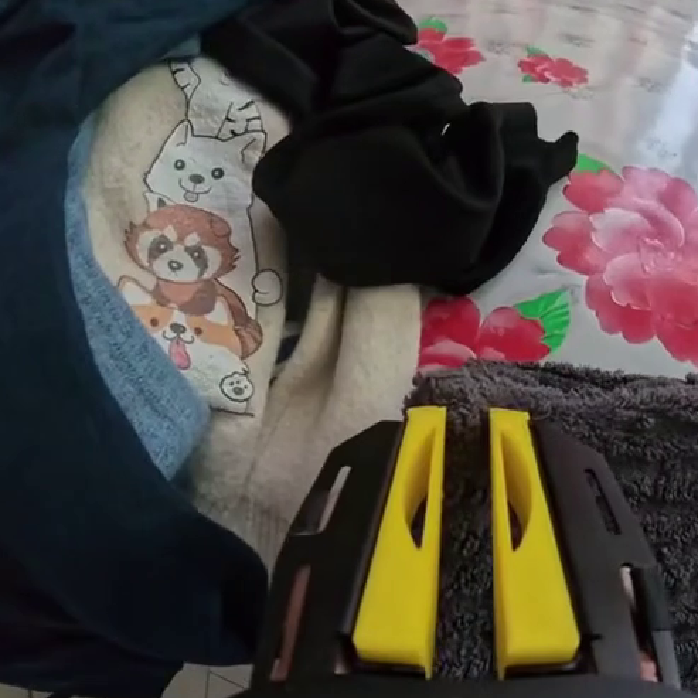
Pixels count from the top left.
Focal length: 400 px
what's the gap in depth from the spot at (535, 626) to the spot at (187, 241)
Give it in cm. Just the number.
19.4
